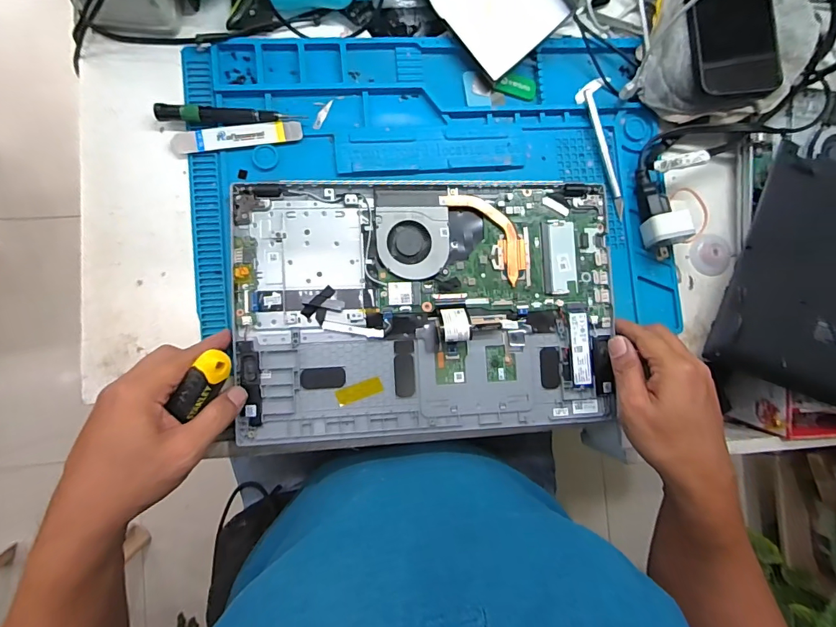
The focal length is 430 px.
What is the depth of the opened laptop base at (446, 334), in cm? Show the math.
Edge pixels: (232, 317), (612, 317)
Actual size parallel to the image plane: about 36.1 cm
Size in the image = 612 - 232 = 380 px
Depth = focal length * actual size / size in the image = 430 * 36.1 / 380 = 40.9 cm
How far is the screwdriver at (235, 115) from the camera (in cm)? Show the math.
Edge pixels: (152, 109), (299, 118)
Actual size parallel to the image plane: about 13.7 cm
Size in the image = sqrt((299 - 152)^2 + (118 - 109)^2) = 147 px
Depth = focal length * actual size / size in the image = 430 * 13.7 / 147 = 40.1 cm
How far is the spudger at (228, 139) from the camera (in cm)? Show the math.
Edge pixels: (169, 146), (302, 130)
Actual size parallel to the image plane: about 12.5 cm
Size in the image = sqrt((302 - 169)^2 + (146 - 130)^2) = 134 px
Depth = focal length * actual size / size in the image = 430 * 12.5 / 134 = 40.1 cm
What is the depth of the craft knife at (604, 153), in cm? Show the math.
Edge pixels: (596, 79), (619, 218)
Actual size parallel to the image plane: about 14.6 cm
Size in the image = sqrt((619 - 596)^2 + (218 - 79)^2) = 141 px
Depth = focal length * actual size / size in the image = 430 * 14.6 / 141 = 44.5 cm
